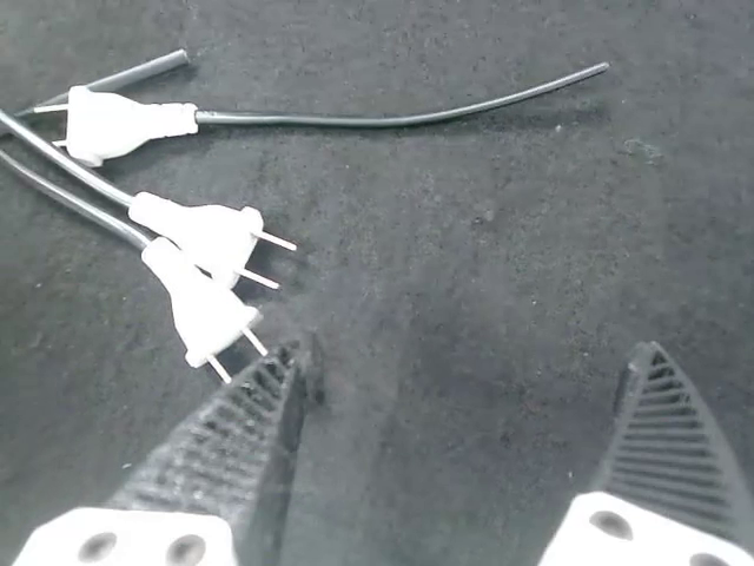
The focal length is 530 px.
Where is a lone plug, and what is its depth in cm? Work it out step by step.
Location: (112, 124)
Opposite edges: (110, 158), (120, 96)
Size in the image = sqrt((120 - 110)**2 + (158 - 96)**2) = 63 px
Actual size ~ 2.0 cm
Distance = focal length * actual size / size in the image = 530 * 2.0 / 63 = 16.8 cm
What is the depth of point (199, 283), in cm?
15.6
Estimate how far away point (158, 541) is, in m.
0.07
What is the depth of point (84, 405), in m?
0.16
